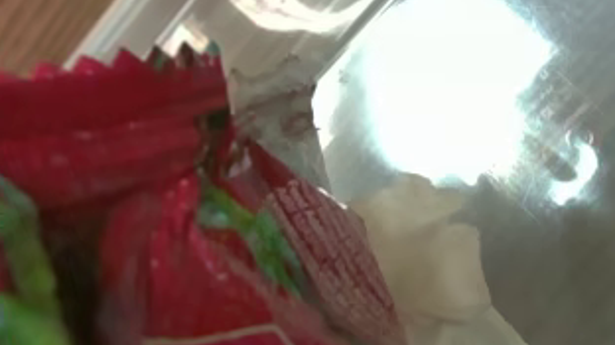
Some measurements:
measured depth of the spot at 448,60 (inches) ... 9.0
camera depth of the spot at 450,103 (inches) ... 9.0
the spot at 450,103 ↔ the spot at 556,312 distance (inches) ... 3.3
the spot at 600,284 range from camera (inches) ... 8.2
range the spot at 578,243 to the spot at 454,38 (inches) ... 3.3
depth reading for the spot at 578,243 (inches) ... 8.3
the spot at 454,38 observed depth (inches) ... 9.0
